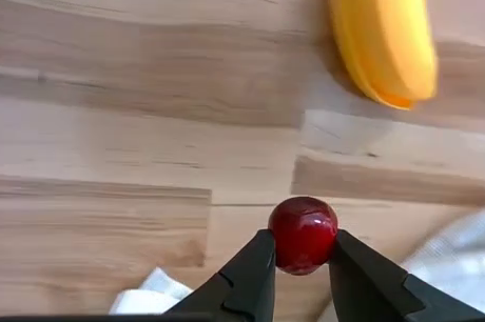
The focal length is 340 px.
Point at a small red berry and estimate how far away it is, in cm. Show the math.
Position in the image: (304, 233)
Opposite edges: (303, 197), (303, 275)
Size in the image = 275 - 197 = 78 px
Physical size ≈ 2.3 cm
Depth = focal length · physical size / size in the image = 340 · 2.3 / 78 = 10.0 cm
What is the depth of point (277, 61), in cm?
15.3
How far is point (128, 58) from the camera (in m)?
0.139
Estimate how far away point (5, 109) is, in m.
0.135
